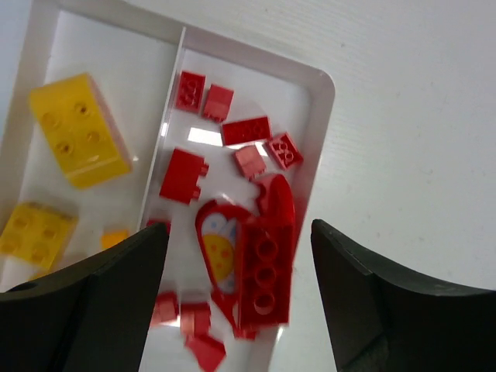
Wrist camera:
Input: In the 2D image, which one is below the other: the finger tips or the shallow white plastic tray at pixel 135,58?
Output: the finger tips
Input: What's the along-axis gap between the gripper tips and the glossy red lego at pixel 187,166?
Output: 0.048 meters
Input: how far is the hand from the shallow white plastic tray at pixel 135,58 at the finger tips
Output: 0.136 meters
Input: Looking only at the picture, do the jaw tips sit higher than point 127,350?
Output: yes
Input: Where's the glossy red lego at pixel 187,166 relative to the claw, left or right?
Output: left
